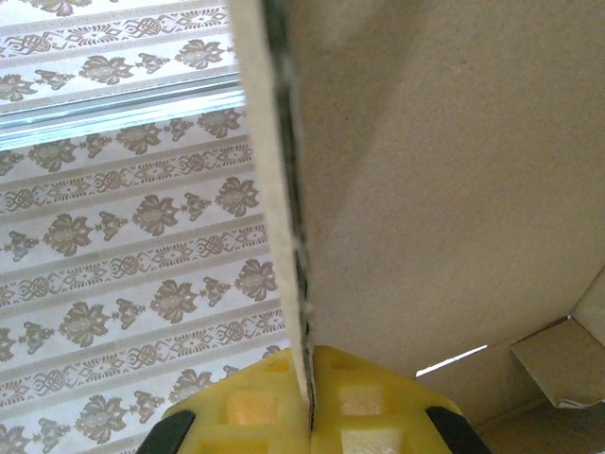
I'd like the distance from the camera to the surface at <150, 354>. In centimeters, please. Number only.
56.2

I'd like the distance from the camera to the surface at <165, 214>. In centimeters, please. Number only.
59.8

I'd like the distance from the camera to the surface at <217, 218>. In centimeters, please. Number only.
60.7

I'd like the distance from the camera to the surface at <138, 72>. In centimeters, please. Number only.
54.8

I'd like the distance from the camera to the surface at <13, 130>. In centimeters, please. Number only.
56.2

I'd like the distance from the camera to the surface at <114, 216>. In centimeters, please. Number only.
58.8

